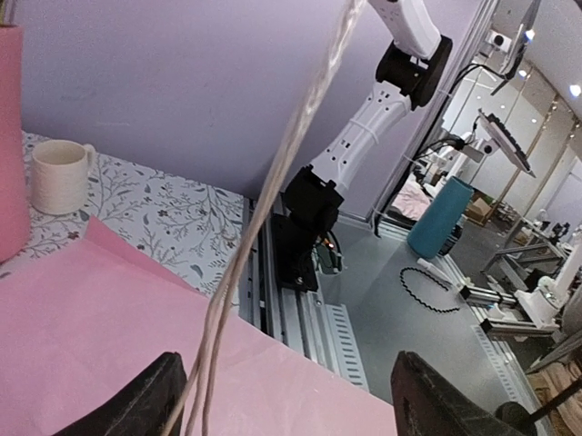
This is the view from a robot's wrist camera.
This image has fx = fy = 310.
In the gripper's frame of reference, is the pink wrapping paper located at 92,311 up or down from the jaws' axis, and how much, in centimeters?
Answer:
You'd move 13.9 cm down.
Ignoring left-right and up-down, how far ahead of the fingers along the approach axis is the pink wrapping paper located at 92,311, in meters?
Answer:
The pink wrapping paper located at 92,311: 0.154 m.
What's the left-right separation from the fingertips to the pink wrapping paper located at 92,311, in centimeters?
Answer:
It comes to 22.4 cm left.
